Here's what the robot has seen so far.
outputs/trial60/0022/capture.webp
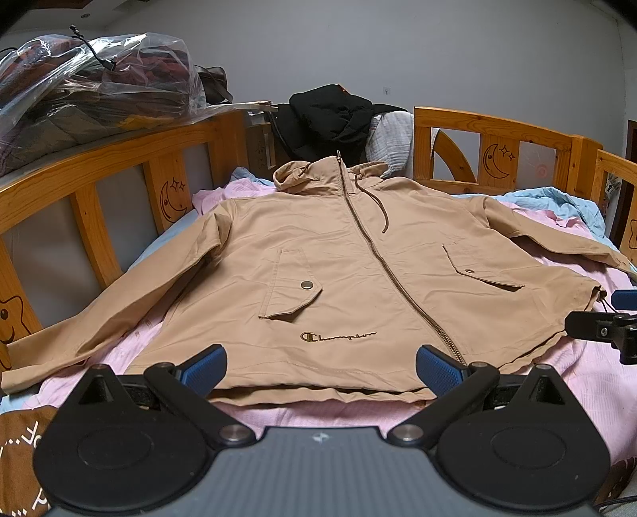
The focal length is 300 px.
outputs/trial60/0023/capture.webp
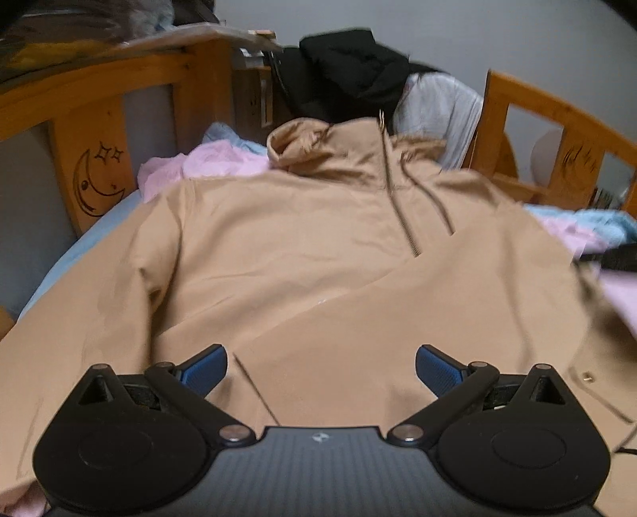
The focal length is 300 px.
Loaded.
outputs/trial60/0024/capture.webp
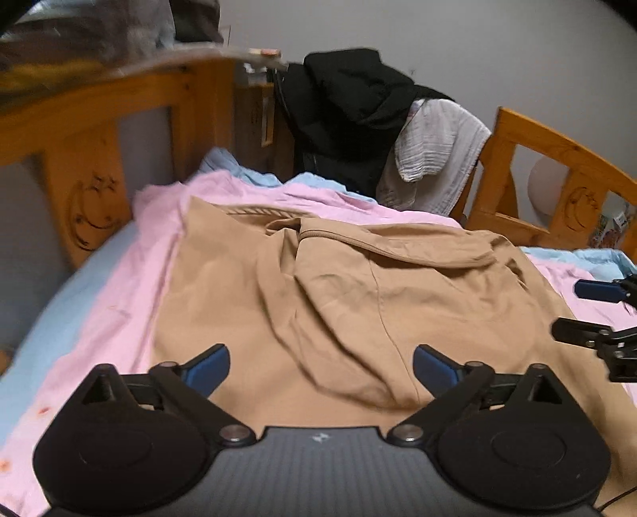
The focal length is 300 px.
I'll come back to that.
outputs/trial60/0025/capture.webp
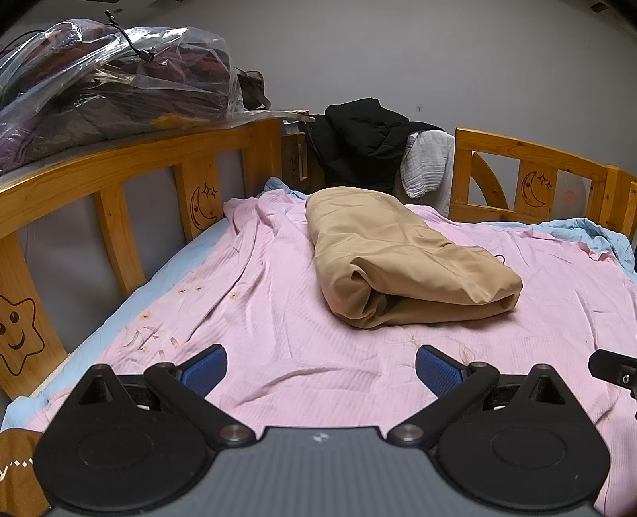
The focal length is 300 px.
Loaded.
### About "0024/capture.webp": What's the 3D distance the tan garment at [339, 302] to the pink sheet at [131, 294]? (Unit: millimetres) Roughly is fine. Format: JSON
{"answer_mm": 200}

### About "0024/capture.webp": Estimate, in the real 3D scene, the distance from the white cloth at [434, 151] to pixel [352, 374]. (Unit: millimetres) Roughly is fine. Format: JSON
{"answer_mm": 783}

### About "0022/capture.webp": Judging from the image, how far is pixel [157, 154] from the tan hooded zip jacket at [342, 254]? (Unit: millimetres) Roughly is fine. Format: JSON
{"answer_mm": 428}

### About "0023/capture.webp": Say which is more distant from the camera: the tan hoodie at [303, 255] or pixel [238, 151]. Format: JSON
{"answer": "pixel [238, 151]"}

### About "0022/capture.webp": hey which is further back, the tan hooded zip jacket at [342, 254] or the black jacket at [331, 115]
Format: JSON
{"answer": "black jacket"}

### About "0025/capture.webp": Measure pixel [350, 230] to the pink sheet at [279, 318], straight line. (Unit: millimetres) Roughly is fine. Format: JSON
{"answer_mm": 158}

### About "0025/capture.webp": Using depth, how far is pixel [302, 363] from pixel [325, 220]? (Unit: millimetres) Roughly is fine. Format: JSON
{"answer_mm": 222}

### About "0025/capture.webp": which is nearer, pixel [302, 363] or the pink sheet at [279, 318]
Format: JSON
{"answer": "pixel [302, 363]"}

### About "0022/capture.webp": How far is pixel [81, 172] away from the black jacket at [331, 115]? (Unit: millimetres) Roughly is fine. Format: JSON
{"answer_mm": 821}

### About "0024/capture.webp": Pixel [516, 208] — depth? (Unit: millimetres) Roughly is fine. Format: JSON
{"answer_mm": 818}

